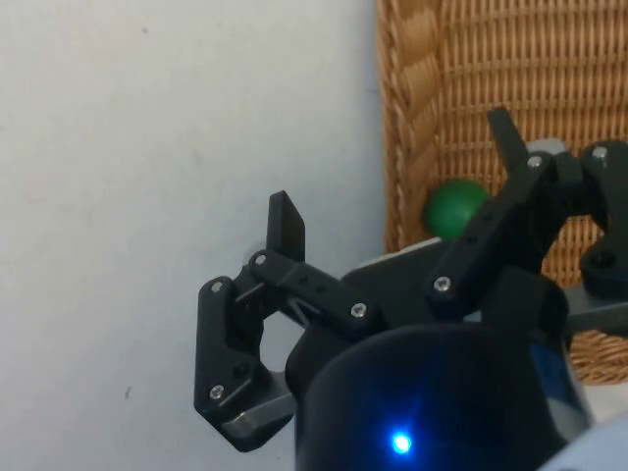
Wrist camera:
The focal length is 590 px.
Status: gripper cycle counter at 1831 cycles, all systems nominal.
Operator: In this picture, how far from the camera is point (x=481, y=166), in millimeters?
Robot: about 390 millimetres
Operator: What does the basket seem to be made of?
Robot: Woven wicker or rattan
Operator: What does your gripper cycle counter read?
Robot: My gripper cycle counter reads 1831 cycles.
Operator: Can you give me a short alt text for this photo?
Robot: A black robot gripper with a glowing blue light is open above a white surface, beside a wicker basket holding a green ball.
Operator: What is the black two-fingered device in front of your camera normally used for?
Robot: Gripping and picking up objects
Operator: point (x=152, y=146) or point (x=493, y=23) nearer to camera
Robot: point (x=493, y=23)
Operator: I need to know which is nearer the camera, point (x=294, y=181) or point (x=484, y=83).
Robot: point (x=484, y=83)
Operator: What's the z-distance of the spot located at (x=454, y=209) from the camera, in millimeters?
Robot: about 376 millimetres
